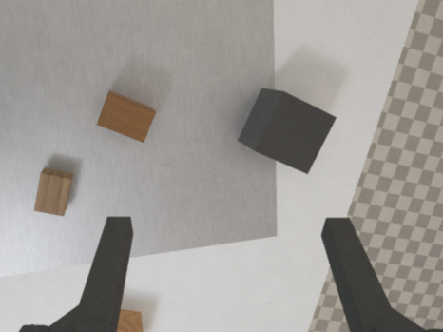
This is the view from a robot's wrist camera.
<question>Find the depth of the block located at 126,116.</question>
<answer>Around 35.1 cm.</answer>
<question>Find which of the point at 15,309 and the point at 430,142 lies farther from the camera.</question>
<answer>The more distant is the point at 430,142.</answer>
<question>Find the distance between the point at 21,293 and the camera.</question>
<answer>Somewhere near 40.8 cm.</answer>
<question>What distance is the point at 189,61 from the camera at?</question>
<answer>Somewhere near 39.8 cm.</answer>
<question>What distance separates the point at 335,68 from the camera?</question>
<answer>Roughly 43.6 cm.</answer>
